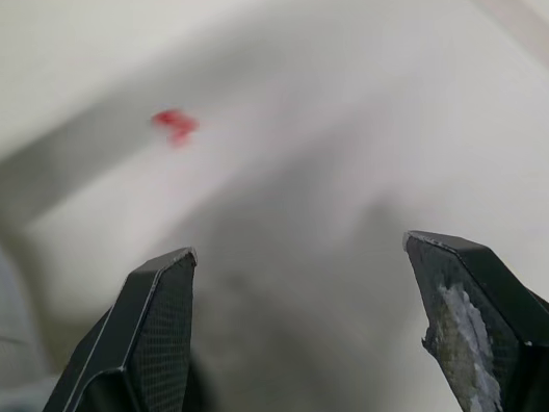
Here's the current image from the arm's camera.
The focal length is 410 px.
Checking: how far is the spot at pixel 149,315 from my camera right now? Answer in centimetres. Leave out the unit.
7.0

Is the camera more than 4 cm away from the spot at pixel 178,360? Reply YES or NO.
YES.

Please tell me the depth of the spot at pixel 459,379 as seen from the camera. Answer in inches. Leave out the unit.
3.1

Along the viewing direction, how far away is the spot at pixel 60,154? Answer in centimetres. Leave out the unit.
12.2

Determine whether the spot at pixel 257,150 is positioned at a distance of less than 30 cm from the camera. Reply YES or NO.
YES.

